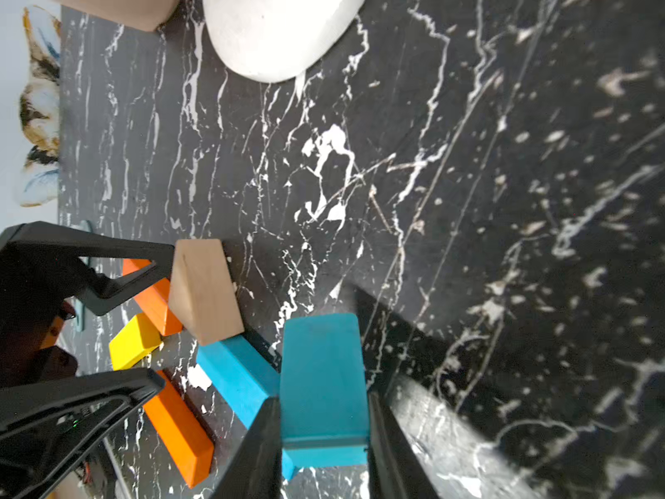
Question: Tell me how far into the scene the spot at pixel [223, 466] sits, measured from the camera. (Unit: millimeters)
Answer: 190

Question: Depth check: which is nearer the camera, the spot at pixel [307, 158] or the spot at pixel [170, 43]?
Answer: spot at pixel [307, 158]

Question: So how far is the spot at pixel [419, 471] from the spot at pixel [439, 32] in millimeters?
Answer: 124

